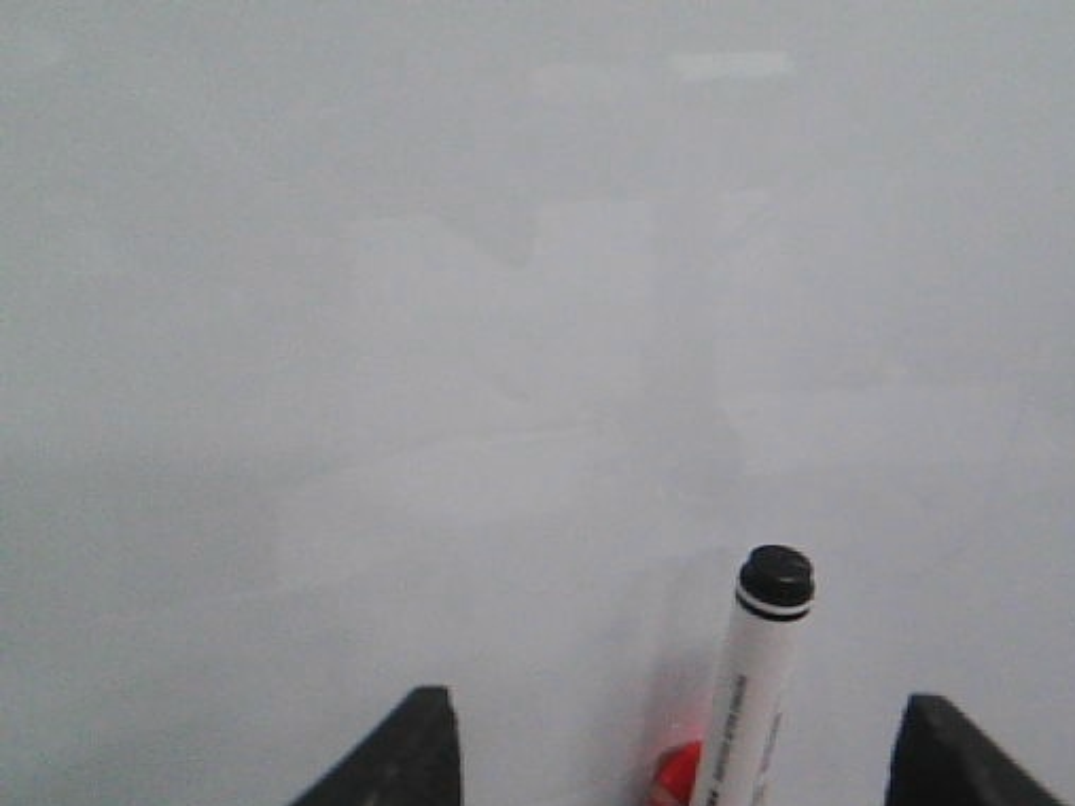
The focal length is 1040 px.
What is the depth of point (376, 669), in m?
0.20
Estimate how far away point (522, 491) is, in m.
0.20
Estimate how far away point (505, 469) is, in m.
0.19
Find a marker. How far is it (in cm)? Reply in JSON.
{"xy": [774, 588], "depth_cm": 19.9}
